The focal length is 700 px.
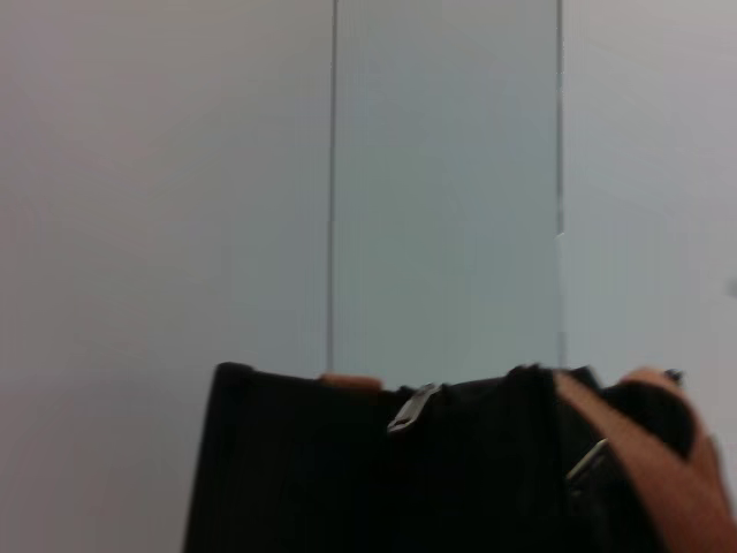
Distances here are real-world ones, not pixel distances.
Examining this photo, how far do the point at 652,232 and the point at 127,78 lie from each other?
0.565m

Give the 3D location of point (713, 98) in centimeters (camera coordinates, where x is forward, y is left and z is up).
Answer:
(72.6, -36.1, 18.6)

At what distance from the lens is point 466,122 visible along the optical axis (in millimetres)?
660

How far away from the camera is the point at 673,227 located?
74.0 centimetres

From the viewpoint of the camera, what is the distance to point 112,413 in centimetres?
40.0

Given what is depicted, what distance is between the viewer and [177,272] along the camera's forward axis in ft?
1.405

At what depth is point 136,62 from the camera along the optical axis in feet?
1.352

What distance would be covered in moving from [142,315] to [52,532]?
12.5 centimetres

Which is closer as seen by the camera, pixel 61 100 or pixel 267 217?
pixel 61 100

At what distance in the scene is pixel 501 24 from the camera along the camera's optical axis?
71.4 centimetres

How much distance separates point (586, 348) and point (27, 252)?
1.965 ft

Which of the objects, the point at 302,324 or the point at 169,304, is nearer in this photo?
the point at 169,304

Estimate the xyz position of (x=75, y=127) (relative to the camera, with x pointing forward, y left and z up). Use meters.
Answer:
(0.386, 0.155, 0.083)

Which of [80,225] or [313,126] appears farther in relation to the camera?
[313,126]

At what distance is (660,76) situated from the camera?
755mm

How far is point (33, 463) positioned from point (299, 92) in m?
0.295

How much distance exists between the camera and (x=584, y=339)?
0.783 meters

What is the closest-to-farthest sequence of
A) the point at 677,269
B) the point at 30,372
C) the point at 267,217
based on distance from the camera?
1. the point at 30,372
2. the point at 267,217
3. the point at 677,269

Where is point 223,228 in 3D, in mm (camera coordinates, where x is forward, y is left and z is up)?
(453, 88, 33)

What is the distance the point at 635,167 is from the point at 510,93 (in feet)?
0.539

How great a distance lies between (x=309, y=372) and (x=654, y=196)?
45.7 cm

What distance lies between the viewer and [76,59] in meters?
0.387

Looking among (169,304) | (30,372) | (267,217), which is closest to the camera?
(30,372)
